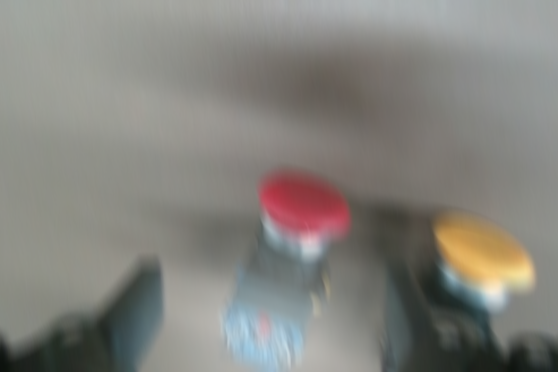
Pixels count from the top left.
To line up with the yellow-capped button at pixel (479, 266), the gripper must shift right.
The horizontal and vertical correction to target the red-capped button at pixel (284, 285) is 0.2 centimetres to the right and 0.8 centimetres down.
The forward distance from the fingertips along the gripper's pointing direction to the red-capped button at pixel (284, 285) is 1.2 centimetres.
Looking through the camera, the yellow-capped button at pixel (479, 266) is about 16.7 centimetres away.
